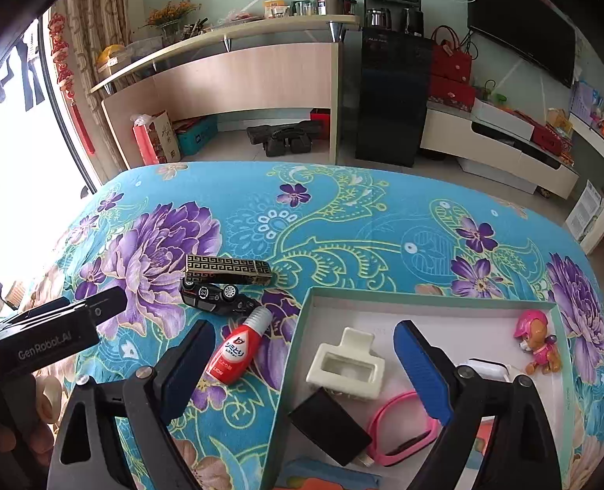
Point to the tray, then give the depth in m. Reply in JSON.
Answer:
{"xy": [433, 299], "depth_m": 0.177}

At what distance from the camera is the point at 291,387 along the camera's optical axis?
155 millimetres

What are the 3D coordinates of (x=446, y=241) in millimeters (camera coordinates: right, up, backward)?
(169, 6, -245)

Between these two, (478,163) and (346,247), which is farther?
(478,163)

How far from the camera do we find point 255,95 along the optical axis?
1.174 m

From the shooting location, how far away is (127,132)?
1.017 metres

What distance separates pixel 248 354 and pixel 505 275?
0.293 m

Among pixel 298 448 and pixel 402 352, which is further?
pixel 298 448

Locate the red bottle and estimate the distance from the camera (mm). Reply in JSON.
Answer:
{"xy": [238, 350], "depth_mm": 169}

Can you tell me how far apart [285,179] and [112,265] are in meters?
0.271

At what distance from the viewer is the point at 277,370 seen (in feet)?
0.569

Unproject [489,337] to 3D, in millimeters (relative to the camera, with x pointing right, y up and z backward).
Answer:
(182, -87, -166)

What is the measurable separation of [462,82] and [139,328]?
1578 millimetres

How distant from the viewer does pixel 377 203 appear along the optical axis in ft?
0.938

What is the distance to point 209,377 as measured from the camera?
0.168m

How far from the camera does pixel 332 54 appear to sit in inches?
24.14

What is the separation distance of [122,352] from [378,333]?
0.251 meters

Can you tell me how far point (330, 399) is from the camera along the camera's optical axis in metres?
0.121

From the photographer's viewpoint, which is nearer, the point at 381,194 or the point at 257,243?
the point at 257,243
